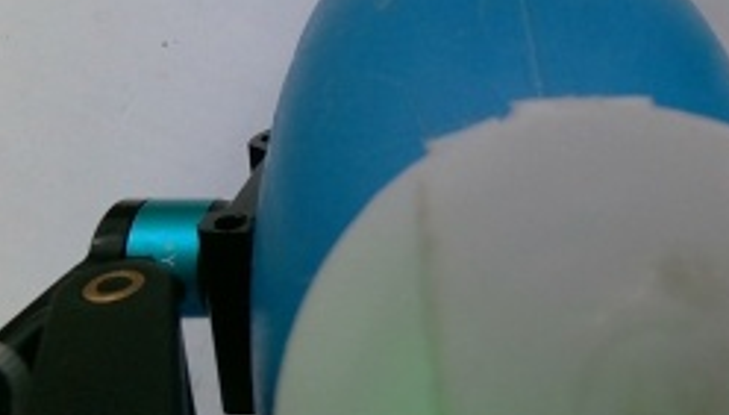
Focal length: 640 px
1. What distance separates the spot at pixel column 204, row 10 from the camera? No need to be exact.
Around 29 cm.
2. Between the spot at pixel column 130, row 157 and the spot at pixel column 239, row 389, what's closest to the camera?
The spot at pixel column 239, row 389.
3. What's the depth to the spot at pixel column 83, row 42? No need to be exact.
The camera is 30 cm from the spot at pixel column 83, row 42.
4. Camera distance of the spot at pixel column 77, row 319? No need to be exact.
8 cm from the camera.
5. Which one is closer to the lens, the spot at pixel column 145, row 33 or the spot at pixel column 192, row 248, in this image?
The spot at pixel column 192, row 248, it seems.
